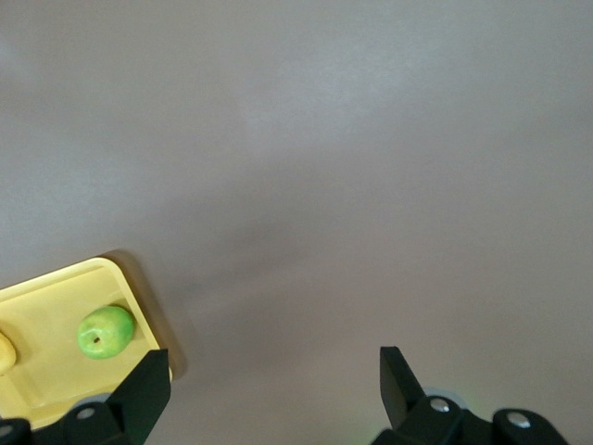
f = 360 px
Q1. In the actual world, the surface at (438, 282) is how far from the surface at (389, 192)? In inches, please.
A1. 7.1in or so.

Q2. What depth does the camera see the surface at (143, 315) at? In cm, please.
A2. Depth: 59.4cm.

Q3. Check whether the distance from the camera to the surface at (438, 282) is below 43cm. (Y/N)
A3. N

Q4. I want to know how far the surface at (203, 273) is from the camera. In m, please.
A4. I'd estimate 0.607m.

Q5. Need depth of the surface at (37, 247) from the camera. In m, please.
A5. Looks like 0.599m.

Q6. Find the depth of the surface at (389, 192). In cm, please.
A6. That's 56.7cm.

